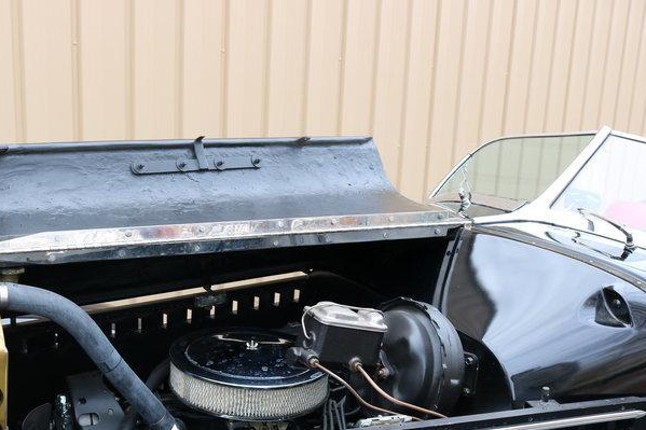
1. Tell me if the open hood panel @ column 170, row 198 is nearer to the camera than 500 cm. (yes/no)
yes
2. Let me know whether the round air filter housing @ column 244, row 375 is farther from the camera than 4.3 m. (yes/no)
no
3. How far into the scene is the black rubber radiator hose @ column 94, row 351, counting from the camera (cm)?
Roughly 202.2 cm.
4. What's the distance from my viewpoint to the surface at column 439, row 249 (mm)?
Roughly 2650 mm from the viewpoint.
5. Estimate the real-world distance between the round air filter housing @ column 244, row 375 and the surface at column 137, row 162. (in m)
Roughly 0.628 m in a straight line.
